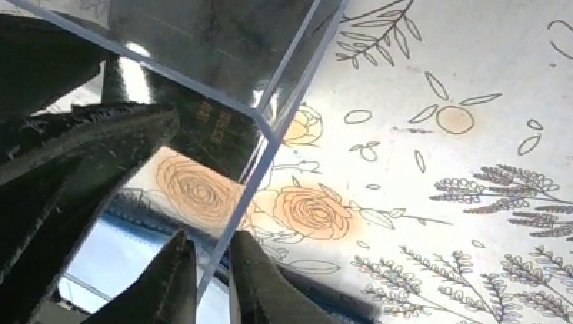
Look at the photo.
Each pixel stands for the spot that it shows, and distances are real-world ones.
**Question:** Kindly provide the distance between point <182, 52> and point <543, 100>.
**Answer:** Roughly 3.6 inches

**Question:** Estimate the camera's range to point <22, 150>.
**Answer:** Roughly 4.4 inches

**Question:** Give the depth of point <543, 100> relative to the camera.
**Answer:** Roughly 6.0 inches

**Question:** What's the camera's distance to point <206, 96>?
**Answer:** Roughly 7.0 inches

**Question:** is point <176, 176> nearer to camera compared to point <182, 52>
(yes/no)
**Answer:** No

**Question:** quick q: point <289, 136> under 4 inches from the cam? (yes/no)
**Answer:** No

**Question:** Is point <409, 259> in excess of 4 inches from the lens? (yes/no)
**Answer:** Yes

**Question:** how far away is point <409, 259> from point <289, 136>
**Answer:** Roughly 2.4 inches

